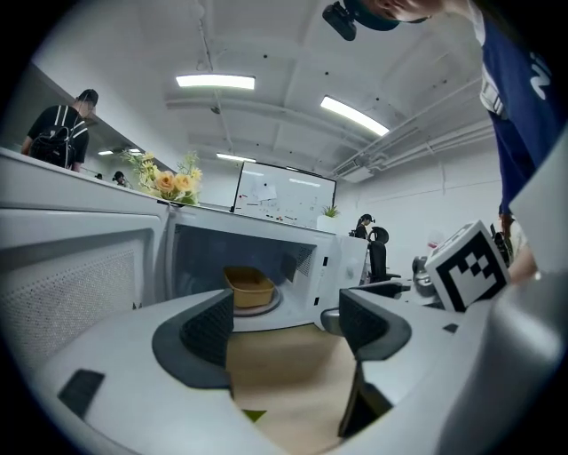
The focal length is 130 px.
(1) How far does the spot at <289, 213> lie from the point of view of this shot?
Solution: 5.1 ft
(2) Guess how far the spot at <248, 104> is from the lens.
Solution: 7.3 ft
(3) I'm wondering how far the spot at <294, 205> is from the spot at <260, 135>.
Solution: 10.0 ft
